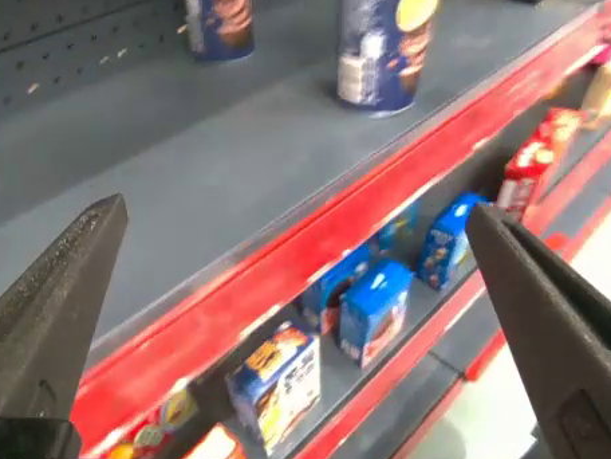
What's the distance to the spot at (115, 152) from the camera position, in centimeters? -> 31.6 cm
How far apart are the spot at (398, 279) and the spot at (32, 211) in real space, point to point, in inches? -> 17.7 in
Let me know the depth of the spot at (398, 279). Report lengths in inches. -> 23.3 in
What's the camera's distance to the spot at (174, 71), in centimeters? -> 41.8 cm
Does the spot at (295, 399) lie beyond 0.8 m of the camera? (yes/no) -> no
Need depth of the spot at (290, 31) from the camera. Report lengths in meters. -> 0.484 m
